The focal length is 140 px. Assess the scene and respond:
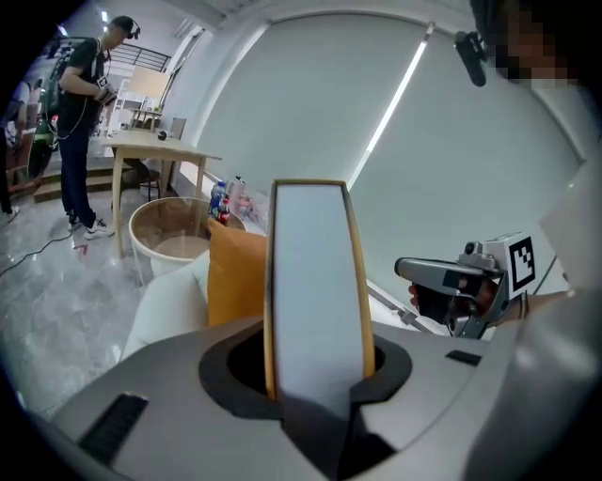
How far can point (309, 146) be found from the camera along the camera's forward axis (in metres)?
0.827

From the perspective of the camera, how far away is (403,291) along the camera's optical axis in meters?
0.743

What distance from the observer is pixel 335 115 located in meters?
0.706

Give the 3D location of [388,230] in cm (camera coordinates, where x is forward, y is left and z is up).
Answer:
(73.6, -48.5, 6.1)

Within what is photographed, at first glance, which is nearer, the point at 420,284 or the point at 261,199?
the point at 420,284

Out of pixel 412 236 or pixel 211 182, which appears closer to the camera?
pixel 412 236

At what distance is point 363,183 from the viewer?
0.743 m

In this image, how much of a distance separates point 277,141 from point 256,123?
298 millimetres

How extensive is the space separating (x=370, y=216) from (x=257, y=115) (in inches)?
46.74

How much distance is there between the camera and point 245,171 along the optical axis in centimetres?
107.8

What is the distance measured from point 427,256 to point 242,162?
151.2 centimetres

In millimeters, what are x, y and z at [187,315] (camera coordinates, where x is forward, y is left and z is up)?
(306, 324, -207)

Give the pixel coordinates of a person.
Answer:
(81, 113)

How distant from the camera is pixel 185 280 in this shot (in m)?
0.344

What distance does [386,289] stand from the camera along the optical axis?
0.788 m

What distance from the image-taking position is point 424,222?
2.098ft

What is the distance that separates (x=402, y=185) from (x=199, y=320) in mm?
1053

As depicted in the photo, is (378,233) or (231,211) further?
(231,211)
